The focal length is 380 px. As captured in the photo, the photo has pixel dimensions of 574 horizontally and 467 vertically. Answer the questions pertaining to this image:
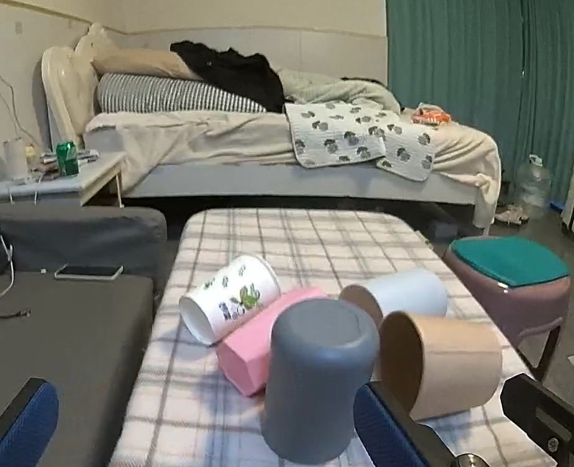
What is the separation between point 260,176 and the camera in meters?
1.598

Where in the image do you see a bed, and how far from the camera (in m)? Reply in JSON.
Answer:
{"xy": [281, 144], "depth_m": 1.599}

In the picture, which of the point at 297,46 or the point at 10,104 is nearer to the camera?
the point at 10,104

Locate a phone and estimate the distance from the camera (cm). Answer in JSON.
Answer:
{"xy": [89, 273], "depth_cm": 82.6}

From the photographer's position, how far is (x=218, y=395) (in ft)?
0.946

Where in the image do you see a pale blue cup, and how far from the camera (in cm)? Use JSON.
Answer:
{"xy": [402, 293], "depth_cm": 33.9}

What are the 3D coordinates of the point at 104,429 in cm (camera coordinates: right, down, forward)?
(-25.9, 28.7, 45.9)

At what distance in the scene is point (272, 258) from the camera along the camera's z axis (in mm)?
530

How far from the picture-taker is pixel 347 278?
49.0 cm

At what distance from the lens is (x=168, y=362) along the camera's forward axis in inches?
12.54

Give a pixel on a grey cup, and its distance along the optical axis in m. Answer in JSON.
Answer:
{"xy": [318, 380], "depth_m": 0.205}

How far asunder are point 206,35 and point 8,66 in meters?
1.935

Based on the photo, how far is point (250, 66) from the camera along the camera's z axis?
1.771 metres

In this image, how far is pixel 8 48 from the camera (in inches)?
40.89

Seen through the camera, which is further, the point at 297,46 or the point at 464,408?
the point at 297,46

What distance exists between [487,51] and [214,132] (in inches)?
118.74

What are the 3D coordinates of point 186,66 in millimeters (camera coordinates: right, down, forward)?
(-456, -839, 1731)

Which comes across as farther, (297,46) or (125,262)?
(297,46)

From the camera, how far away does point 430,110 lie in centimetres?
197.8

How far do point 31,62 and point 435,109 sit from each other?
2.019 m

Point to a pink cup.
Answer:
(263, 340)

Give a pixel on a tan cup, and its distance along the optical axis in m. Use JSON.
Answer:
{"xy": [446, 365], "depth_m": 0.241}

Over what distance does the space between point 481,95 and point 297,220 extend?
133.56 inches
